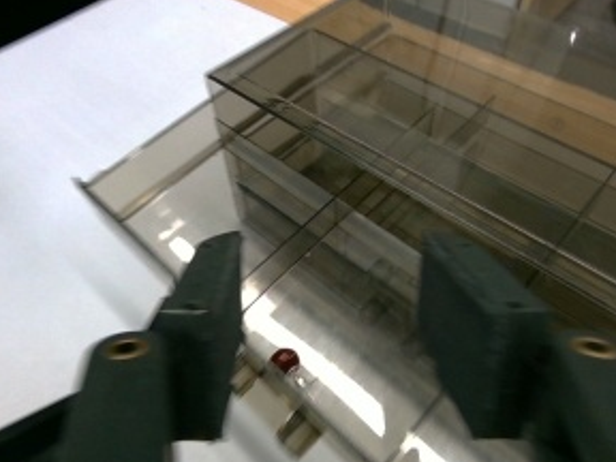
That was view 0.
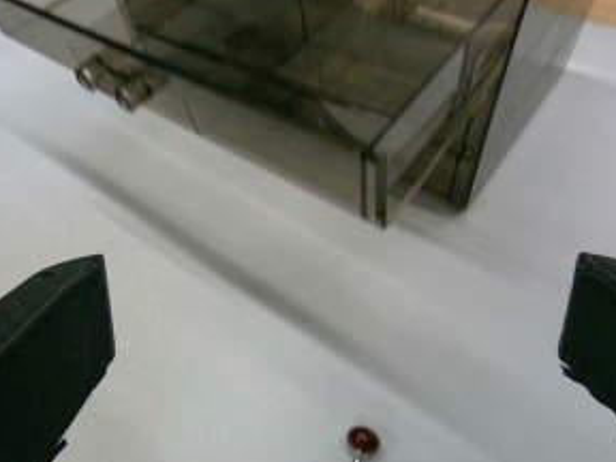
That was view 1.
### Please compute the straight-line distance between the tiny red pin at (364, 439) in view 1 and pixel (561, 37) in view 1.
About 19.7 centimeters.

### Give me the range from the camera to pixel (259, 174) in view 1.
It's roughly 25.3 centimeters from the lens.

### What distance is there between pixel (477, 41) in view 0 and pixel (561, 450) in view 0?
About 23.5 centimeters, straight-line.

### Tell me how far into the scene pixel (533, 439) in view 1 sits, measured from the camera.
16.2 centimeters or so.

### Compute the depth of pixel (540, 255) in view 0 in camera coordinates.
It's about 14.2 centimeters away.

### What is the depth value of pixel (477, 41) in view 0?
Close to 25.3 centimeters.

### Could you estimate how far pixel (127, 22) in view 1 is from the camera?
It's roughly 28.3 centimeters from the lens.

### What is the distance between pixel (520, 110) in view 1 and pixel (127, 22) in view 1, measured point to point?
That's roughly 23.1 centimeters.

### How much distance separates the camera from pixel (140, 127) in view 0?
That's 35.3 centimeters.

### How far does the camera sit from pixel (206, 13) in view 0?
It's roughly 45.3 centimeters from the lens.

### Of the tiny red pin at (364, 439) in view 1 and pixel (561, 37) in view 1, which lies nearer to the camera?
The tiny red pin at (364, 439) in view 1 is closer.

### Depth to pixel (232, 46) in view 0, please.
I'd say 41.7 centimeters.

